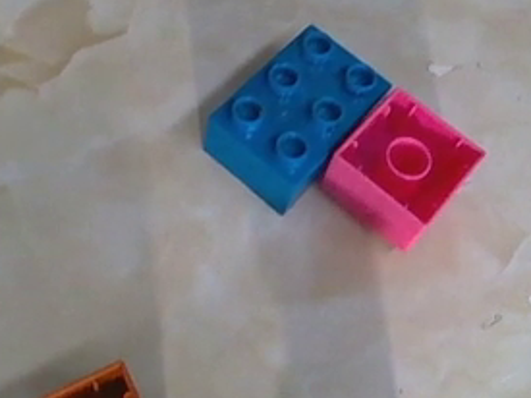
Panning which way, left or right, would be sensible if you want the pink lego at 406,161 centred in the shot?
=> right
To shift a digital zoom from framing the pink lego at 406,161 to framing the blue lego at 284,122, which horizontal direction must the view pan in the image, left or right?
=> left
